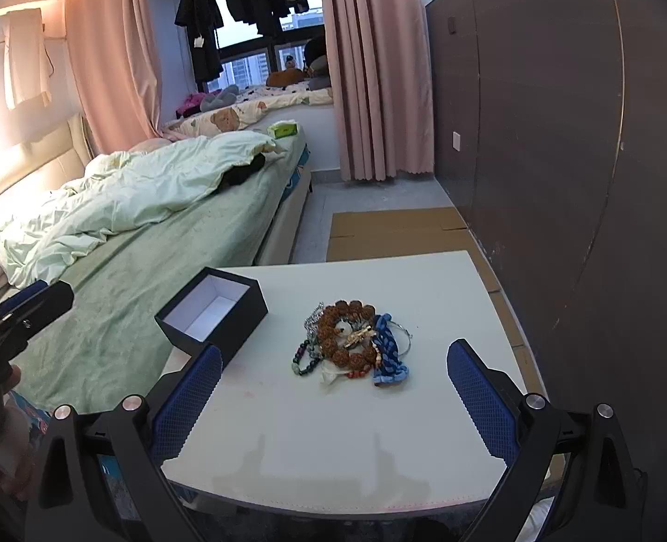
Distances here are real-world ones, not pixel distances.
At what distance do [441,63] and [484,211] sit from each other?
0.894m

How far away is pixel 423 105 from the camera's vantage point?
1.459 m

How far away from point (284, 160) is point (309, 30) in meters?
1.896

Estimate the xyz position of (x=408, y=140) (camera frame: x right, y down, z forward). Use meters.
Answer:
(0.468, -0.809, 1.600)

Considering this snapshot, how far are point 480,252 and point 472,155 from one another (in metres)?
0.437

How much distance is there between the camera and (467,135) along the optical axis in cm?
110.8

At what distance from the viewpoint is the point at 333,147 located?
5.811ft

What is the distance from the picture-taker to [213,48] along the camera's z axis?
1625 millimetres

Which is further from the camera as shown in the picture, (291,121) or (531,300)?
(291,121)

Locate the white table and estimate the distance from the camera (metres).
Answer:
[378, 430], 0.250 metres

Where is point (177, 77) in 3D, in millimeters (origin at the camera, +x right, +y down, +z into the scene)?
(-1469, -1806, 1927)

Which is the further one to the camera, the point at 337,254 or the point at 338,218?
the point at 338,218

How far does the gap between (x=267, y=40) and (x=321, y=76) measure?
3.704 feet

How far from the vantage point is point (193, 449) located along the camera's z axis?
240mm

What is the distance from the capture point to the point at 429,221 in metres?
1.390

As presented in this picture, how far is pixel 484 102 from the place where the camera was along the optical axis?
870 millimetres

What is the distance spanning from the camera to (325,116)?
1.643 meters

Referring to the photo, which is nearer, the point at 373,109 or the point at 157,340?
the point at 157,340
